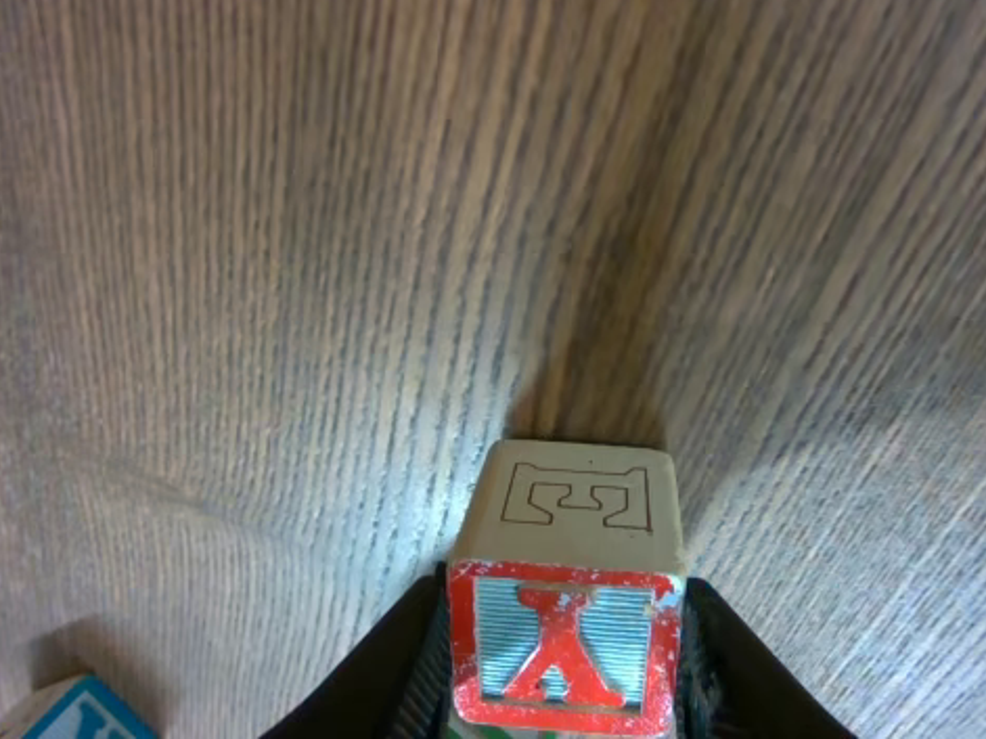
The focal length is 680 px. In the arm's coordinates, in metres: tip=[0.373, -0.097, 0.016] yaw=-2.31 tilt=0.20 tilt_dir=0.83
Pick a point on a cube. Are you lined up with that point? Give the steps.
Cube: at (568, 574)
Going straight down, the gripper lands at: (563, 609)
Gap right in the image: about 0.001 m
Gap up in the image: about 0.012 m
Image right, in the arm's axes = (cos(yaw), sin(yaw)) = (cos(-2.31), sin(-2.31)) = (-0.674, -0.739)
Image up, in the arm's axes = (-sin(yaw), cos(yaw)) = (0.739, -0.674)
Move = gap right * image right + gap up * image up = 0.001 * (-0.674, -0.739) + 0.012 * (0.739, -0.674) = (0.008, -0.009) m
New position = tip + move = (0.373, -0.097) + (0.008, -0.009) = (0.381, -0.106) m
Distance to move = sqrt(0.008^2 + (-0.009)^2) = 0.012 m
Lined up (within 0.02 m)? 0.012 < 0.02, so yes
